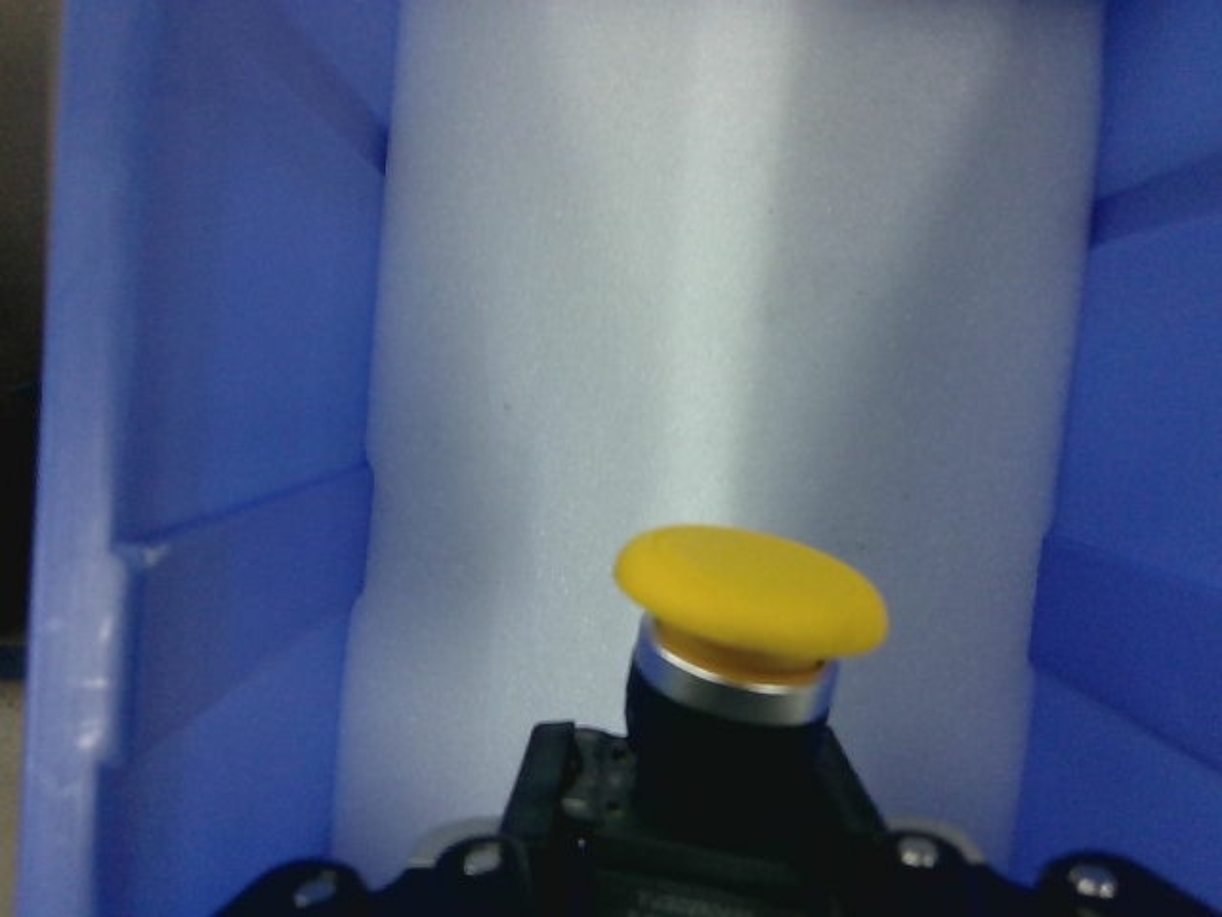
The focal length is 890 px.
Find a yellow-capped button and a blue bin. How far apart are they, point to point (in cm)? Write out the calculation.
Yellow-capped button: pixel (753, 606), depth ≈ 13.3 cm
Blue bin: pixel (222, 151), depth ≈ 13.2 cm
Difference across the image ≈ 10.4 cm
Depth difference = 13.3 − 13.2 = 0.1 cm
Total distance = √(difference across the image² + depth difference²) = √(10.4² + 0.1²) = 10.4 cm
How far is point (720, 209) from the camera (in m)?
0.221
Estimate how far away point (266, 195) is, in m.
0.150
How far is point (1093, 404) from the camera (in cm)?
21.4
